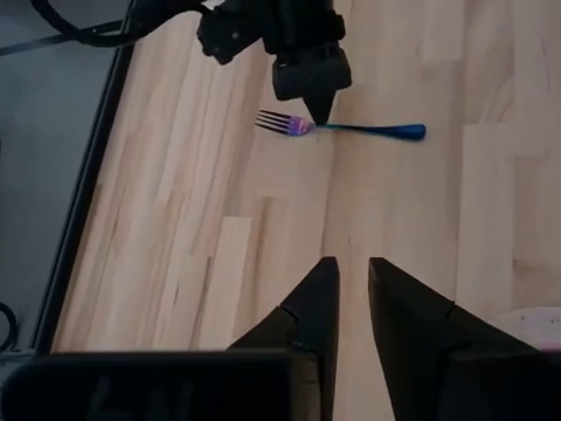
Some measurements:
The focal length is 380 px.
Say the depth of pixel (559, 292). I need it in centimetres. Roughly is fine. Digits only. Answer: 29
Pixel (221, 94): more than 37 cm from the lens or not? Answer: yes
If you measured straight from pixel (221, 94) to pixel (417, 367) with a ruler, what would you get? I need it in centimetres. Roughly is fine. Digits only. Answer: 52
